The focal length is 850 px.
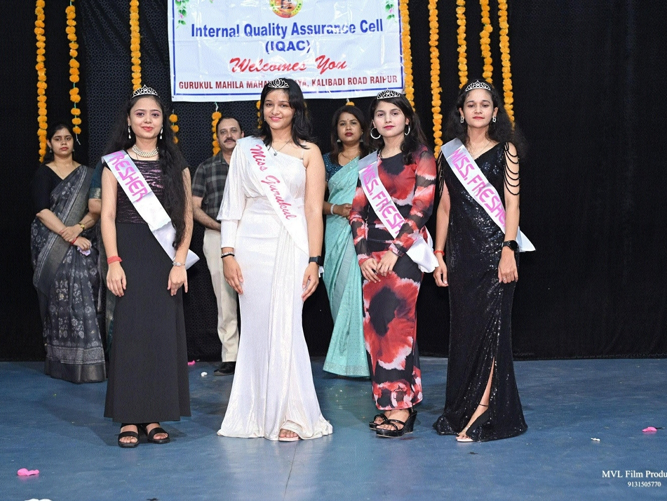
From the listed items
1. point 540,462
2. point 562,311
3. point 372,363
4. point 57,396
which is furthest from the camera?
point 562,311

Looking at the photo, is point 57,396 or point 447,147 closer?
point 447,147

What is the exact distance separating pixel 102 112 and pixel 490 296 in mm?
3068

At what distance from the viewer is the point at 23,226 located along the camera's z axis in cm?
566

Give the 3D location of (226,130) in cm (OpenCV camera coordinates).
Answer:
(-64, -72, 510)

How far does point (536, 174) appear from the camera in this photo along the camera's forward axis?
5.39 m

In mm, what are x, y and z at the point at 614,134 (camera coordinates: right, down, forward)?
(1785, -738, 5390)

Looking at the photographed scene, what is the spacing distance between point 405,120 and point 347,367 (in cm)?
176

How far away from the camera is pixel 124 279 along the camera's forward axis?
3.39 meters

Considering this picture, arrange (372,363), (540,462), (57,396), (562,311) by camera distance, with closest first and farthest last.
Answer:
(540,462) < (372,363) < (57,396) < (562,311)

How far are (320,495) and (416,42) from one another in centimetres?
348

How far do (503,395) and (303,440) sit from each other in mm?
834

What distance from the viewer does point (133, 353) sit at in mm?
3426

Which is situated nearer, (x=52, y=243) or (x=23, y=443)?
(x=23, y=443)

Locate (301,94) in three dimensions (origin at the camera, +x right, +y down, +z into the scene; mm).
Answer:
(-134, -653, 3552)

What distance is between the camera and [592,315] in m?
5.42

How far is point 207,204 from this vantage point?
205 inches

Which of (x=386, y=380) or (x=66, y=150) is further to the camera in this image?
(x=66, y=150)

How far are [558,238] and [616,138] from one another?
2.40 feet

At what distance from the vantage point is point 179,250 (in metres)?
3.51

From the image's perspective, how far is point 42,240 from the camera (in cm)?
520

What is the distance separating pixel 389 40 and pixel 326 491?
3289 millimetres

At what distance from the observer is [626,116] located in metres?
5.38
